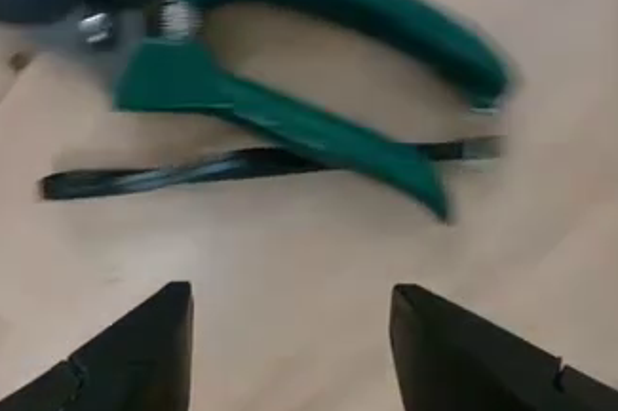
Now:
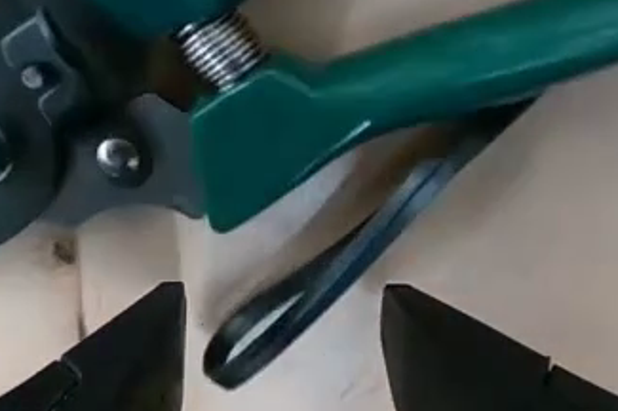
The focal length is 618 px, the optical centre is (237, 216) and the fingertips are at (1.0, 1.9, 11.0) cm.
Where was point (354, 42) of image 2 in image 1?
[244, 72]
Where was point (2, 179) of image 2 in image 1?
out of view
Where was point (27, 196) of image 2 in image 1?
[32, 11]
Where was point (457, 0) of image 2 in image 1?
[301, 93]
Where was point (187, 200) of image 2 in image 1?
[106, 80]
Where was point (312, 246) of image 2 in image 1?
[150, 159]
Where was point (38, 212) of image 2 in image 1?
[31, 24]
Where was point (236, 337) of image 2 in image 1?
[75, 183]
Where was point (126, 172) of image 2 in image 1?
[89, 40]
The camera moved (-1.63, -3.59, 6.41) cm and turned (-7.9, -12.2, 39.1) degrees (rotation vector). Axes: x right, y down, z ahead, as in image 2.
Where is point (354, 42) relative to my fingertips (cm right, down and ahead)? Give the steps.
Same point in image 1: (244, 72)
Lens distortion: small
Corrected for the turn = (244, 72) rotated by (7.9, 12.2, -39.1) degrees = (243, -31)
Parallax in x = 243 - 354 = -111 px
Pixels from centre = 243 - 237 = 6 px
Depth = (focal length * move right - pixels from centre * move ahead) / parallax = (618 * (-1.63) - 6 * 6.41) / (-111) = (-1007.34 - 38.46) / (-111) = -1045.8 / (-111) = 9.4 cm
Right of the camera = (x - centre x) * depth / focal length = (354 - 237) * 9.4 / 618 = 1.8 cm
Down from the camera = (y - centre y) * depth / focal length = (42 - 216) * 9.4 / 618 = -2.6 cm
Offset = (right, down, depth) - fingertips = (1.8, -2.6, 9.4) - (1.0, 1.9, 11.0) = (0.8, -4.5, -1.6) cm
Between the fingers? no
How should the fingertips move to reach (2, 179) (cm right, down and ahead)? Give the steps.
Same point in image 1: out of view, so can't triangulate
Depth ~ 9.3 cm
Right of the camera = (x - centre x) * depth / focal length = (2 - 237) * 9.3 / 618 = -3.5 cm
Down from the camera = (y - centre y) * depth / focal length = (179 - 216) * 9.3 / 618 = -0.6 cm
Offset = (right, down, depth) - fingertips = (-3.5, -0.6, 9.3) - (1.0, 1.9, 11.0) = (-4.5, -2.5, -1.7) cm
Between the fingers? no
